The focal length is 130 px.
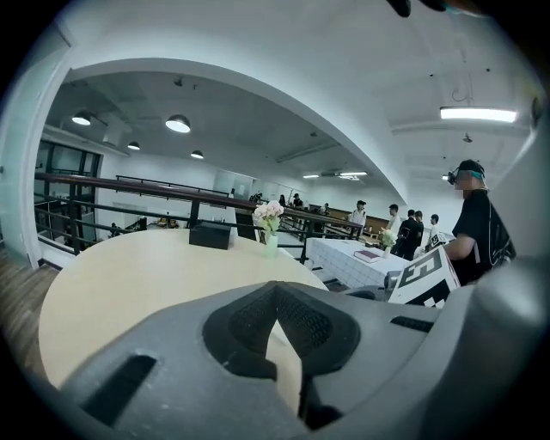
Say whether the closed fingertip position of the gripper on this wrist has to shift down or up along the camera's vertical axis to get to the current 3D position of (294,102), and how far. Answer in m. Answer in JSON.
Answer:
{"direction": "up", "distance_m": 1.284}

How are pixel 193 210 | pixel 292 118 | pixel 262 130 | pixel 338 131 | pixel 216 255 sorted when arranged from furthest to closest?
1. pixel 262 130
2. pixel 292 118
3. pixel 338 131
4. pixel 193 210
5. pixel 216 255

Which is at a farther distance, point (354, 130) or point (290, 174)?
point (290, 174)

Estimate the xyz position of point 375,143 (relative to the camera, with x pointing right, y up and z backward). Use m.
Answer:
(1.892, 1.388, -1.880)

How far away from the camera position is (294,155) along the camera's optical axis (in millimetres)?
4881

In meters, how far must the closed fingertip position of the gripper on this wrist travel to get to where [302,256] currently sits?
1.554

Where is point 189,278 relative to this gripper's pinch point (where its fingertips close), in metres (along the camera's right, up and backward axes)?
(-0.283, -0.146, -0.245)

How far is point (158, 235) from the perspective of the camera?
552 mm

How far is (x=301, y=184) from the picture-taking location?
5.838 meters

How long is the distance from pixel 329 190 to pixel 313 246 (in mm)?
5063

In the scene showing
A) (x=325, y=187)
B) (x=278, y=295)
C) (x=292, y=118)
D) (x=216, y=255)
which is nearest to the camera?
(x=278, y=295)

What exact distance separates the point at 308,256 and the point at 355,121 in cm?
211.9

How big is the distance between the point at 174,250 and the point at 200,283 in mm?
248

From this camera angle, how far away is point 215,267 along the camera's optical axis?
0.460m

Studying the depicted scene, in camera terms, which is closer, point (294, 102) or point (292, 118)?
point (294, 102)

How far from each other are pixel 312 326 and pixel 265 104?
12.174 feet

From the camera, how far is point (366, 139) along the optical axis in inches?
68.12

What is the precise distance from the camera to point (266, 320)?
3.30 inches

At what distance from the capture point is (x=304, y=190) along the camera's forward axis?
582.2 cm

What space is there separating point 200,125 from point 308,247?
15.922ft

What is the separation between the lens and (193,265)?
42.7 centimetres

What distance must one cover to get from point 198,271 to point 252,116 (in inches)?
157.44

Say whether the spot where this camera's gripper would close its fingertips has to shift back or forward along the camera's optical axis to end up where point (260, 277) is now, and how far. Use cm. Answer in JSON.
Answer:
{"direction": "forward", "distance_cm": 36.8}

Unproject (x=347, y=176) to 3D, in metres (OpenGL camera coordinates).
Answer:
(3.040, 1.709, -4.843)

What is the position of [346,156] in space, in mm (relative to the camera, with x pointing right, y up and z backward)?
(2602, 2192, -4067)

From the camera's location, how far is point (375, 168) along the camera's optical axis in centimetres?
204.5
